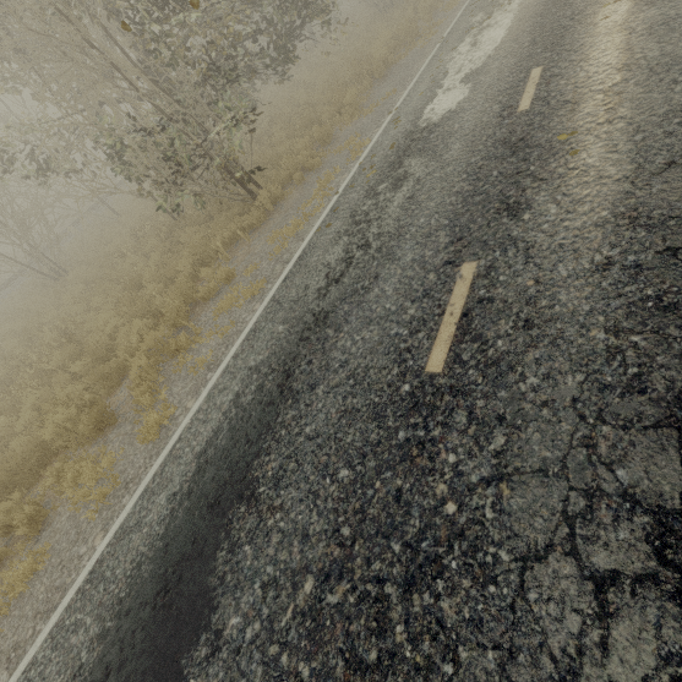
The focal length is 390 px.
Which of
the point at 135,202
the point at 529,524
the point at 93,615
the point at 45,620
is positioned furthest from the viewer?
the point at 135,202

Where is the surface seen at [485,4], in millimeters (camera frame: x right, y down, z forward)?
(4395, -10219, 11428)

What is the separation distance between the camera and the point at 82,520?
579 cm

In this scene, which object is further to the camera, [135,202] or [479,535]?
[135,202]

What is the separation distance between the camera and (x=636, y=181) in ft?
12.6

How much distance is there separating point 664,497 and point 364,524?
2003mm

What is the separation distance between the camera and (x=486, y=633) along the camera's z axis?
7.55 ft

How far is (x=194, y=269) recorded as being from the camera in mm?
10223

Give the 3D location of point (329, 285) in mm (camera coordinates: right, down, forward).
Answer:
(-151, -822, 5797)

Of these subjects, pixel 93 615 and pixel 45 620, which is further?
pixel 45 620

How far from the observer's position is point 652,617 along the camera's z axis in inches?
78.0

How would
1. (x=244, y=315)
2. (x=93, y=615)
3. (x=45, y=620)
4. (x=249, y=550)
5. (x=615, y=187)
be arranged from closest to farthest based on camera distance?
(x=249, y=550) → (x=615, y=187) → (x=93, y=615) → (x=45, y=620) → (x=244, y=315)

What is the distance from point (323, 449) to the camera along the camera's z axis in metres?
3.84

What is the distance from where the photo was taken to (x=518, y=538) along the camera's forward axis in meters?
2.51

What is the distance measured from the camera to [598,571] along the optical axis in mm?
2198

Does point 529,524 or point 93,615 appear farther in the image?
point 93,615

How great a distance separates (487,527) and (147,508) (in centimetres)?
406

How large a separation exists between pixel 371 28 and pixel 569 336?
21.3m

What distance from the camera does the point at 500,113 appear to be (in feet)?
20.8

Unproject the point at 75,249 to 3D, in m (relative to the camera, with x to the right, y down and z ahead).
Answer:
(-14.53, -5.07, 22.16)

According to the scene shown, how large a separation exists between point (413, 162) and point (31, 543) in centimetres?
863

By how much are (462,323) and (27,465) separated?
821 centimetres

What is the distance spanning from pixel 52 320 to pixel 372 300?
47.1ft
